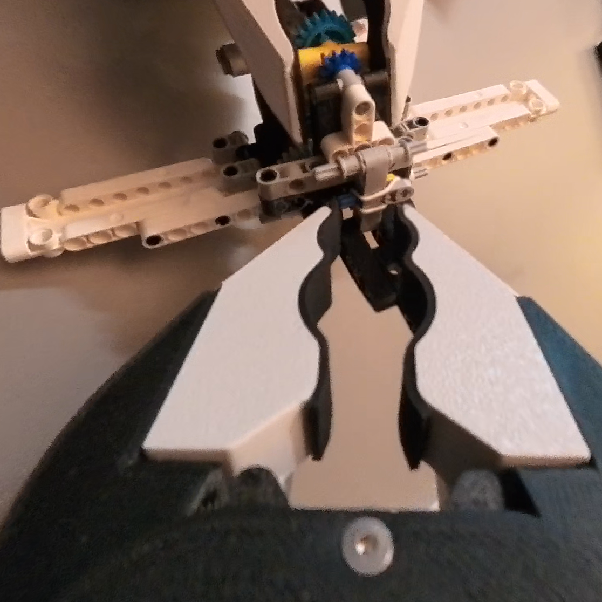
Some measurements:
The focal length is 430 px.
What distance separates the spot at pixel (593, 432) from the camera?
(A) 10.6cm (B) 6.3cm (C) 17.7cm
(B)
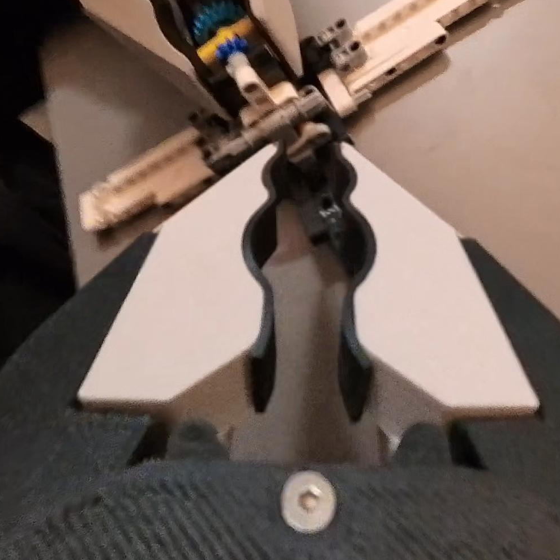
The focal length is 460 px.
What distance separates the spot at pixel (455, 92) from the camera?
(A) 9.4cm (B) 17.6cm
(B)
